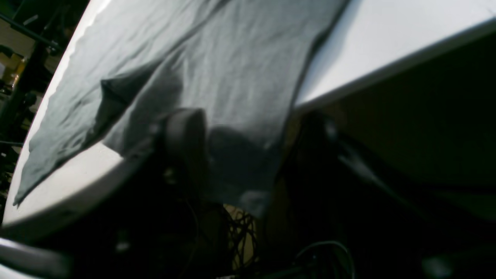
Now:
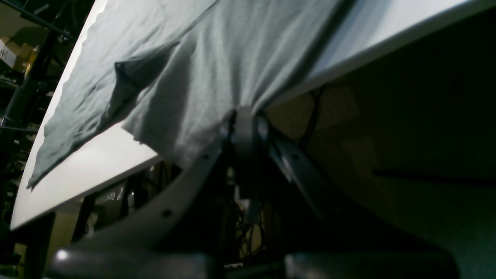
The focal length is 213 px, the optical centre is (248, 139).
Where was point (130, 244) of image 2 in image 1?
on the gripper
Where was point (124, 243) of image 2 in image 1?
on the gripper
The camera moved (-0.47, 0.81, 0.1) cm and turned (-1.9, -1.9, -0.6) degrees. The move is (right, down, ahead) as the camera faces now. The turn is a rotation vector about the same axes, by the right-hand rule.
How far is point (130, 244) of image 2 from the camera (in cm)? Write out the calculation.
Match in image 1: it moves with the camera, so can't triangulate
Depth ≈ 4.8 cm
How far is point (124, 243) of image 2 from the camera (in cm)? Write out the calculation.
Match in image 1: it moves with the camera, so can't triangulate
Depth ≈ 4.8 cm
